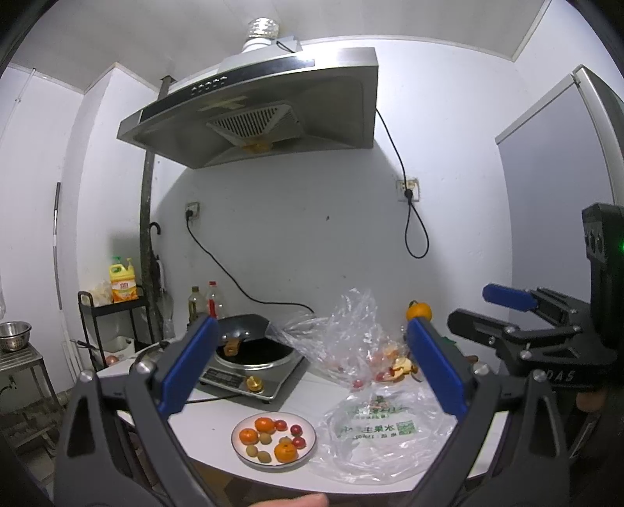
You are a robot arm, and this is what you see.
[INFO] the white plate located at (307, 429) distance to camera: 0.420 metres
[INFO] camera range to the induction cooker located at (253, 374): 0.579 metres
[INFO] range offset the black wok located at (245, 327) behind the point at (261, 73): 0.306 metres
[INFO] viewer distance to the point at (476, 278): 0.833 metres
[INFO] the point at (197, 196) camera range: 1.092 metres
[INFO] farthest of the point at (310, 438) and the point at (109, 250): the point at (109, 250)
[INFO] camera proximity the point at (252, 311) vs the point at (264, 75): the point at (264, 75)
